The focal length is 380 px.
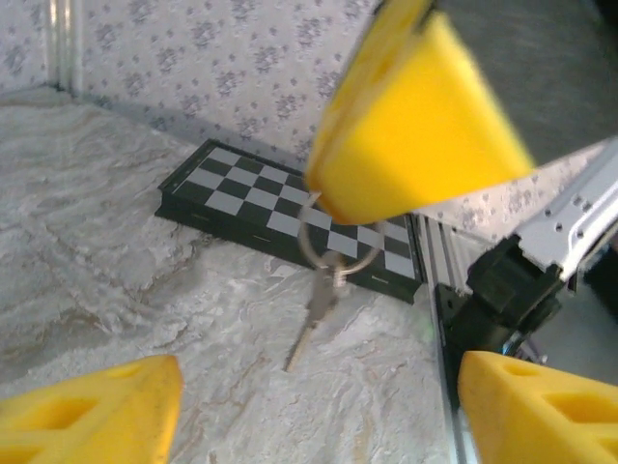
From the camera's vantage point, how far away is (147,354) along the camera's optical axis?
0.326 meters

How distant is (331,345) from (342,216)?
34.2 cm

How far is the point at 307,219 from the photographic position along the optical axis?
50.9 centimetres

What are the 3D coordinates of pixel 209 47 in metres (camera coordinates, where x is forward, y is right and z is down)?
(0.657, -0.183, -0.322)

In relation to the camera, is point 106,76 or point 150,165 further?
point 106,76

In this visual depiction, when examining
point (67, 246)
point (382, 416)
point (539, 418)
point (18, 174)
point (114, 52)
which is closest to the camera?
point (539, 418)

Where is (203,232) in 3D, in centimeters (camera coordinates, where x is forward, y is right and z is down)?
(48.2, -14.0, 0.0)

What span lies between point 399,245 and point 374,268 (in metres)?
0.079

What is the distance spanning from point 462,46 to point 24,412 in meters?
0.098

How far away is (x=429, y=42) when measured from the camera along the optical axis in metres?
0.063

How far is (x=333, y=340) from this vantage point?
410mm

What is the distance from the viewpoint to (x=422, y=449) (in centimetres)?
34.0

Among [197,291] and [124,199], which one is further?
[124,199]

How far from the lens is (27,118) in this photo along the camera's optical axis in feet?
1.829

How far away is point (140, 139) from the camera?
0.616 meters

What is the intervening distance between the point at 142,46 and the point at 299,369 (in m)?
0.632

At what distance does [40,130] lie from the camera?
1.773 ft
